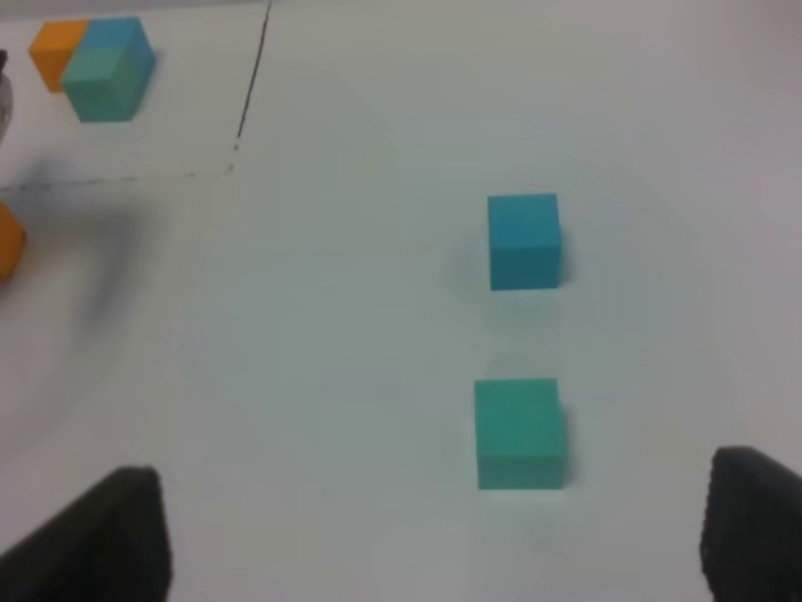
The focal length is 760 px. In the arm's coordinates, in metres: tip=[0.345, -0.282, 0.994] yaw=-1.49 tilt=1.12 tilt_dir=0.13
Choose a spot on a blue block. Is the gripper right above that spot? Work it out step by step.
Blue block: pixel (523, 240)
Going straight down, the gripper lands: below the picture
Offset right in the picture: about 0.052 m
Offset up in the picture: about 0.217 m
Picture right, in the arm's axes = (cos(yaw), sin(yaw)) = (cos(-1.49), sin(-1.49)) = (0.081, -0.997)
Picture up, in the arm's axes = (-sin(yaw), cos(yaw)) = (0.997, 0.081)
Move = offset right * picture right + offset up * picture up = 0.052 * (0.081, -0.997) + 0.217 * (0.997, 0.081) = (0.221, -0.034) m
Target = tip + move = (0.345, -0.282) + (0.221, -0.034) = (0.566, -0.316) m
Length of the move = sqrt(0.221^2 + (-0.034)^2) = 0.224 m
Lined up (within 0.02 m)? 0.224 >= 0.02, so no
